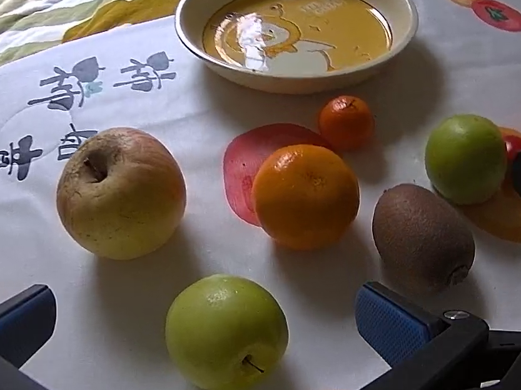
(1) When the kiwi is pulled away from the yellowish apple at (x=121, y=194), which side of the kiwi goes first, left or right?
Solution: Right.
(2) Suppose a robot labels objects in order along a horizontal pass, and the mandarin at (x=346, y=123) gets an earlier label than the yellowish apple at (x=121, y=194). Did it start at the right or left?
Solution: Right.
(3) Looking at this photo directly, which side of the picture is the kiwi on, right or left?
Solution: Right.
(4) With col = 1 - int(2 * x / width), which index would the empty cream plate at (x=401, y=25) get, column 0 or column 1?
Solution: Column 0.
